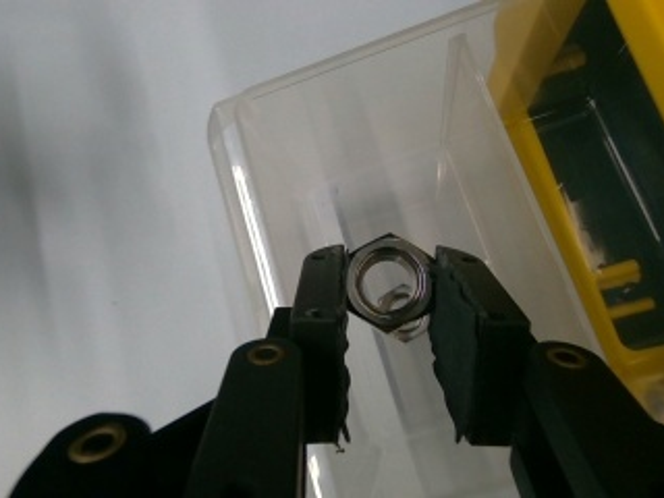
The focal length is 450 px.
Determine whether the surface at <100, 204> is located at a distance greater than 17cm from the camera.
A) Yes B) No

A

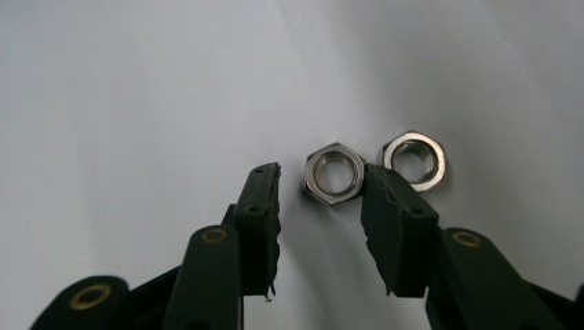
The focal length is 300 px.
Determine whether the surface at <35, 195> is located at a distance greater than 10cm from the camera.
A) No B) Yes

B

